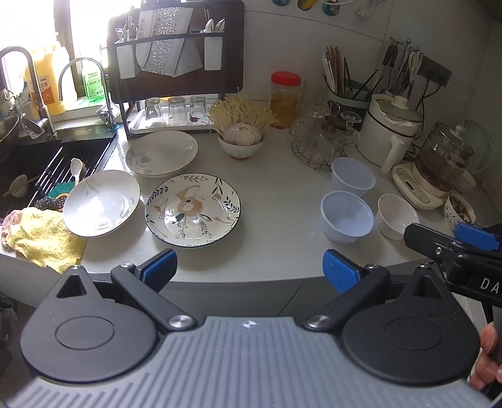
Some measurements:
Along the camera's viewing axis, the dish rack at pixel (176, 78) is 0.583m out.
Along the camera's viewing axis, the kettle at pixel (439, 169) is 0.493m out.
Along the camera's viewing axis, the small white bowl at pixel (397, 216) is 0.496m out.
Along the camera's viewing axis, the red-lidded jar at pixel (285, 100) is 0.673m out.
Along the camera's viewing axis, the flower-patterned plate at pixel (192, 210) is 0.458m out.
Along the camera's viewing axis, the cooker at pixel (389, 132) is 0.560m out.
